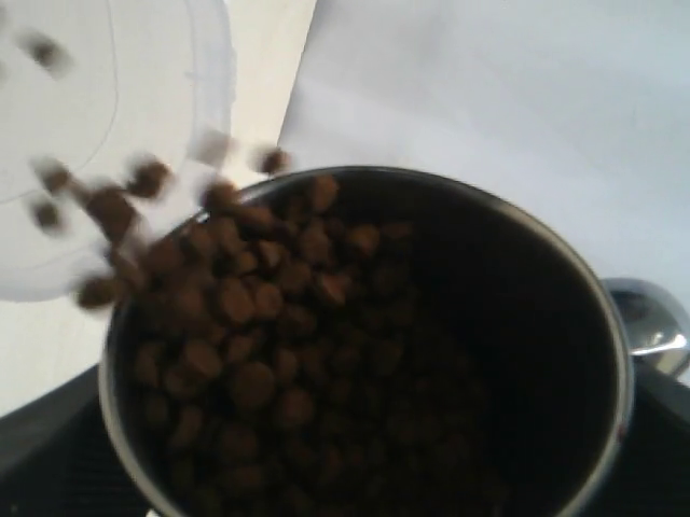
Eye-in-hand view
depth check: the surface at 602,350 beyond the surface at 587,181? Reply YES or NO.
NO

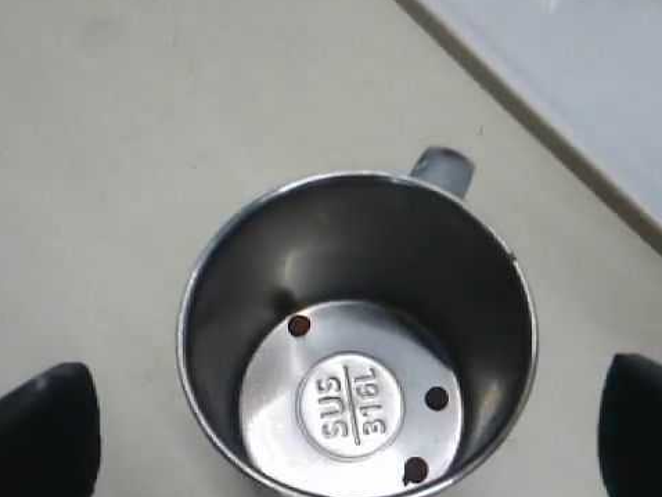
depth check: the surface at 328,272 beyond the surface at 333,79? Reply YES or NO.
NO

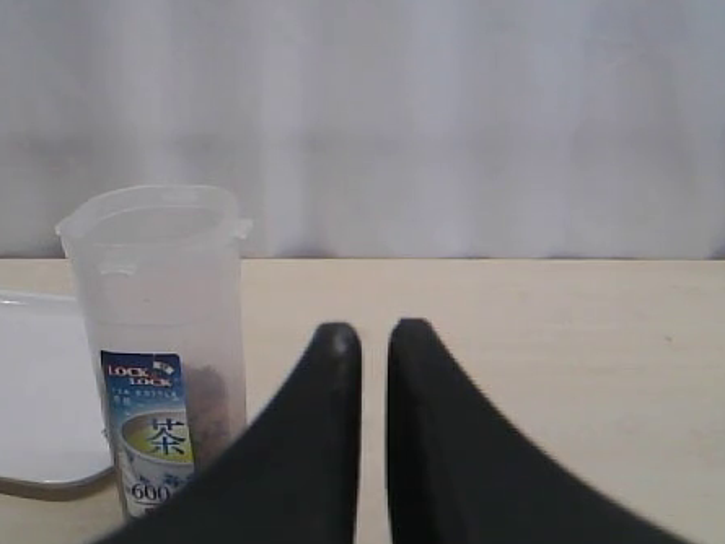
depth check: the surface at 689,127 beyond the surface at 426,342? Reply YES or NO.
YES

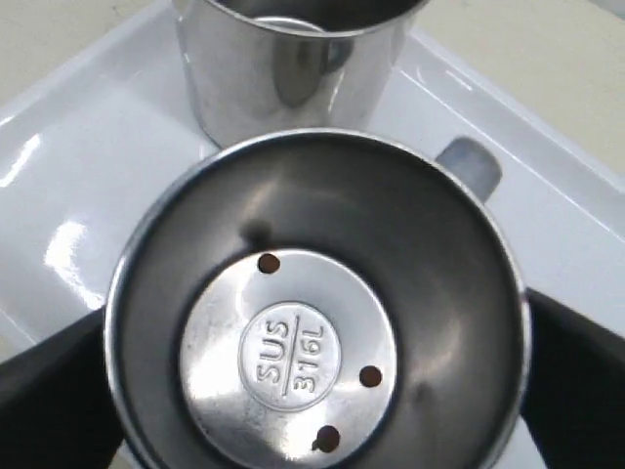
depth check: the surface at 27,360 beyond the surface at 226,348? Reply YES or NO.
NO

